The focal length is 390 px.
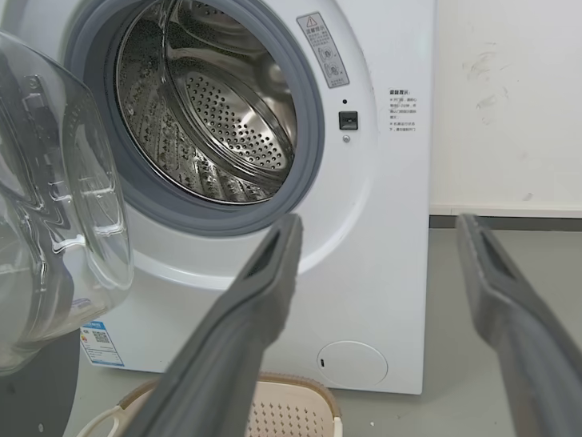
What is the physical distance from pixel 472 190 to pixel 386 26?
2.545 ft

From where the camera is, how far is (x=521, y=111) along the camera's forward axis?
0.899 m

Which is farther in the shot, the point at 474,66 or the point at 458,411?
the point at 474,66

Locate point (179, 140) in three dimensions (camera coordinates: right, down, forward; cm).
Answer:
(-23.5, -16.8, 91.2)

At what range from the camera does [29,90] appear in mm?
312

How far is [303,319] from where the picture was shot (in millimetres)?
613

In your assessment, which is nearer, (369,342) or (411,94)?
(411,94)

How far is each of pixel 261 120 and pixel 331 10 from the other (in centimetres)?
50.6

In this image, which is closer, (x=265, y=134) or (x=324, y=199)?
(x=324, y=199)

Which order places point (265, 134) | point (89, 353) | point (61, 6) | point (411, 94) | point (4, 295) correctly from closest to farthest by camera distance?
point (4, 295), point (411, 94), point (61, 6), point (89, 353), point (265, 134)

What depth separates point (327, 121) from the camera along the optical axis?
475 mm

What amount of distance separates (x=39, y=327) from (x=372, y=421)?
513 mm

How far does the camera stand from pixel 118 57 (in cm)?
59.9

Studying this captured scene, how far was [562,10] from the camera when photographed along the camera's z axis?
771 mm

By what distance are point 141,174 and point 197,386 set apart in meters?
0.616

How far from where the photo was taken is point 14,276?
11.76 inches

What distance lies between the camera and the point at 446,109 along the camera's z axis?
0.956 meters

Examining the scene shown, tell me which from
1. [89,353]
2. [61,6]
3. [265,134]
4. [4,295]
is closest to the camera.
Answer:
[4,295]

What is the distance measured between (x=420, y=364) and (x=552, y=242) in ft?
2.133

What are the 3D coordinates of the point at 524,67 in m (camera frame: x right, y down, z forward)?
(0.552, -0.363, 0.853)

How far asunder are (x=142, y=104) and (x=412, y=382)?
2.352 ft

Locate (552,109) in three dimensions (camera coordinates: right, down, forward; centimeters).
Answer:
(64.1, -27.1, 87.2)

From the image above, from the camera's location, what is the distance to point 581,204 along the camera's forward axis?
0.956 metres
